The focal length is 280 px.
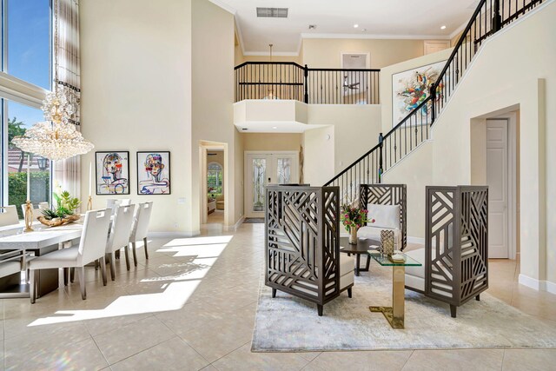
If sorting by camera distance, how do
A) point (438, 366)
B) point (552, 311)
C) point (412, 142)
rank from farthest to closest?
point (412, 142)
point (552, 311)
point (438, 366)

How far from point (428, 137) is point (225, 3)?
6058 millimetres

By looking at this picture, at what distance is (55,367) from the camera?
201 cm

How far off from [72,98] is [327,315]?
7.03 m

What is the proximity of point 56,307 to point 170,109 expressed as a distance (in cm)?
481

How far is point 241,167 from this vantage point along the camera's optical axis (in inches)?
372

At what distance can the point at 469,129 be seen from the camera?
4379mm

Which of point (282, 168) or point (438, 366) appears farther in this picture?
point (282, 168)

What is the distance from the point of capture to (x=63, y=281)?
3.61 meters

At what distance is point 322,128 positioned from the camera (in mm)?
8148

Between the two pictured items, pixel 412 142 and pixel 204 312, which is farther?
pixel 412 142

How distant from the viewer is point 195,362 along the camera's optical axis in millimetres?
2055

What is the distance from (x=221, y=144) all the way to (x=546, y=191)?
645 centimetres

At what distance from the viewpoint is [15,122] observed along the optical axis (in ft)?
16.4

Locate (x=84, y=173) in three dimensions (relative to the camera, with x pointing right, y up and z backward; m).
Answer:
(-4.58, 0.29, -6.56)

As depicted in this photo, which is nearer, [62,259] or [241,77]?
[62,259]

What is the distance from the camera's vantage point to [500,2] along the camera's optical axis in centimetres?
695

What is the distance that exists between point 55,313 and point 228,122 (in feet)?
18.4

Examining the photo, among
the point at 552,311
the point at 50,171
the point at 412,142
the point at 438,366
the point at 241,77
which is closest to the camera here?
the point at 438,366

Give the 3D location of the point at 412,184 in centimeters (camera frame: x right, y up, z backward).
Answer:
(280, 2, -577)

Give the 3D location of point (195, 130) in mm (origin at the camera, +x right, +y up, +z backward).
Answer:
(-1992, 1328, -6711)

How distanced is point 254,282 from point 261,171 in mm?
6722

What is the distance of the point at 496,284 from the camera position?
11.8 ft
